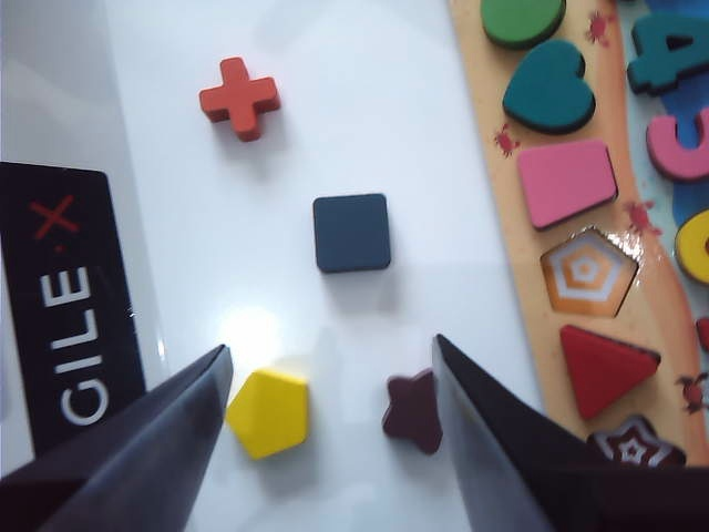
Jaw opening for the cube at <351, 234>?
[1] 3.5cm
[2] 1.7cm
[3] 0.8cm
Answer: [1]
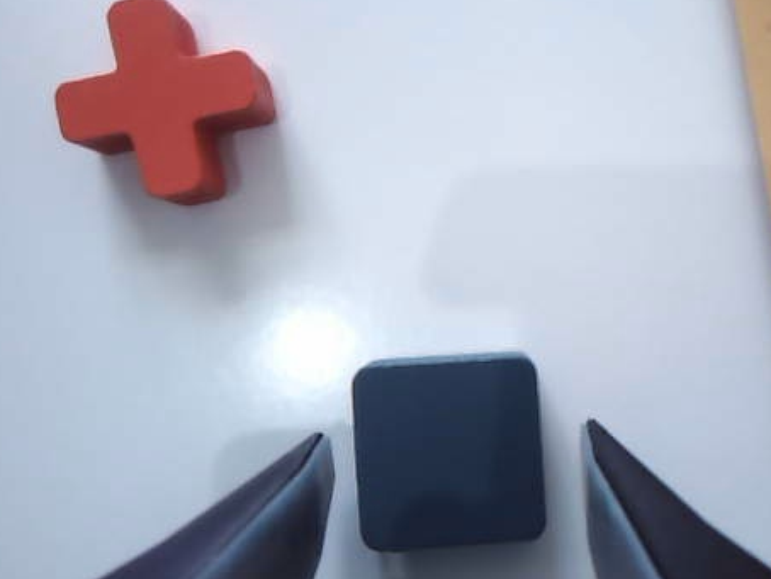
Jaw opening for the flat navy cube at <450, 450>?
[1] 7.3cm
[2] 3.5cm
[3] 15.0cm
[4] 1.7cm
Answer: [2]
